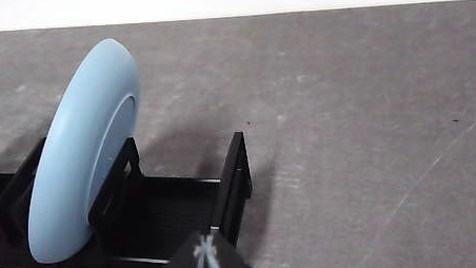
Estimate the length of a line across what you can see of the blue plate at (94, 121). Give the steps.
True size ≈ 18.3 cm
Edge pixels: (38, 260), (124, 47)
Apparent size = √((124 - 38)² + (260 - 47)²) = 230 px
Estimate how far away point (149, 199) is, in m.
0.498
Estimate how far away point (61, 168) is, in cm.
32.5
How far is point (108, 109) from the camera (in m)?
0.355
